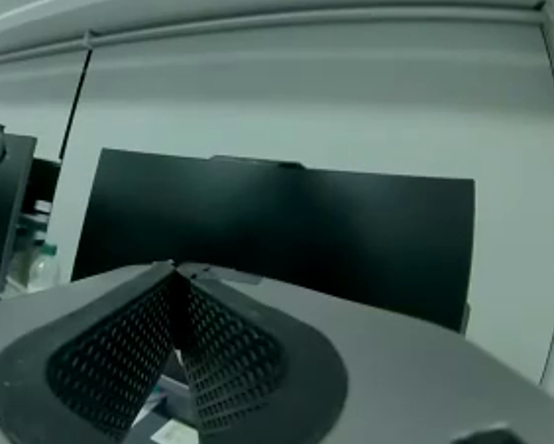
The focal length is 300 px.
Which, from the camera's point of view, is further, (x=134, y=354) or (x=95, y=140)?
(x=95, y=140)

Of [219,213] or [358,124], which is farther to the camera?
[358,124]

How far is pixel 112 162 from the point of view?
1.369 ft

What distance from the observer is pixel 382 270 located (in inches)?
14.08

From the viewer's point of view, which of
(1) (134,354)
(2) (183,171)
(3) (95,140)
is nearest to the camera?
(1) (134,354)

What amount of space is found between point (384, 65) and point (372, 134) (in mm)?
211

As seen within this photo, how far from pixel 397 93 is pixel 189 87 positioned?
0.648 m

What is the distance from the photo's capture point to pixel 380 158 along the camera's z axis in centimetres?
81.8

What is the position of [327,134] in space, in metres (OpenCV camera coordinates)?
(0.147, -0.235, 0.834)

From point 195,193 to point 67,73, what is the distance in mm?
1147

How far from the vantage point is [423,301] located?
0.350 metres

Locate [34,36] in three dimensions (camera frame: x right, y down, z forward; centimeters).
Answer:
(-113.0, -82.9, 89.2)

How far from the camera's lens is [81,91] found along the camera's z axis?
95.6cm

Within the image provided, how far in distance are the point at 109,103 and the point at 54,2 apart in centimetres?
54.6

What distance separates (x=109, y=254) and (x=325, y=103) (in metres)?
0.697

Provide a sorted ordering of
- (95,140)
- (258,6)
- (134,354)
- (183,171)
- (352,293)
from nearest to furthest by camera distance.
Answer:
(134,354) → (352,293) → (183,171) → (258,6) → (95,140)

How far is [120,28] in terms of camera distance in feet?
2.923

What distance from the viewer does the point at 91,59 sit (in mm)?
949

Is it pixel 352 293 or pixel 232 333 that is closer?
pixel 232 333

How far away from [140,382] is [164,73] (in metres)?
1.041

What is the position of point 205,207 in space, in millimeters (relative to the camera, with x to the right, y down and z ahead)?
(-92, -17, 390)

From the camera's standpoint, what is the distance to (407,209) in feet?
1.166

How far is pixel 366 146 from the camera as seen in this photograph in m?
0.821
